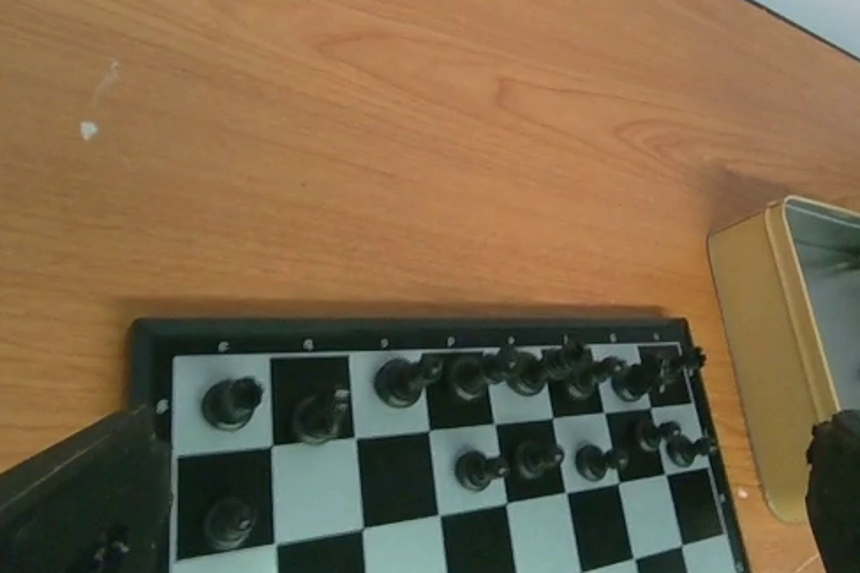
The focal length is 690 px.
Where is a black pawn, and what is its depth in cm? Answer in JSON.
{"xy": [231, 401], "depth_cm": 22.7}
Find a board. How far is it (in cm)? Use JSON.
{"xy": [369, 533], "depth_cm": 24.7}
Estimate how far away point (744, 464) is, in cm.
38.7
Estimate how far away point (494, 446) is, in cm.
28.9
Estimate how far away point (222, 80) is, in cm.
30.8
